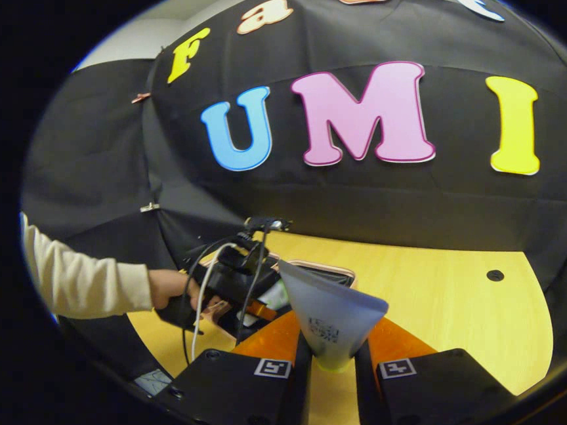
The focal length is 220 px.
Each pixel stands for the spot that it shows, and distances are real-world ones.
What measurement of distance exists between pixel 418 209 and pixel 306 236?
1.530ft

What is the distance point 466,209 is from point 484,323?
347 mm

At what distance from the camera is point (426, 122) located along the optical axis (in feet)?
1.21

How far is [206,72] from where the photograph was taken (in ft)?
1.85

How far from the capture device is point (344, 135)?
19.54 inches

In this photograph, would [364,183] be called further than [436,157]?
Yes

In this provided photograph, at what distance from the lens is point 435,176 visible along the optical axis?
41.9 centimetres

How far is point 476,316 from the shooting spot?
24.8 cm

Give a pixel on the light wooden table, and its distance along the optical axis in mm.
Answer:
(452, 313), 291 mm

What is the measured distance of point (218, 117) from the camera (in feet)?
2.21

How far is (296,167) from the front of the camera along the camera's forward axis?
635 mm

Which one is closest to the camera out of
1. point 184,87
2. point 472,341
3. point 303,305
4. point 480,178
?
point 303,305

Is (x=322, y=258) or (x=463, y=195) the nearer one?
(x=463, y=195)

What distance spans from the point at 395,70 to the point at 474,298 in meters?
0.66

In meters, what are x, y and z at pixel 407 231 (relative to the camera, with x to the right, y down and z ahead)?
(0.368, 0.067, 0.551)

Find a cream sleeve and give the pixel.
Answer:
(84,281)

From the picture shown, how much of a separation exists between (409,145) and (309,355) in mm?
515

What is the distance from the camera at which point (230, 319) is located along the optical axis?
398mm

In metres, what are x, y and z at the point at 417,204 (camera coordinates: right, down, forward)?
(0.357, -0.027, 0.486)
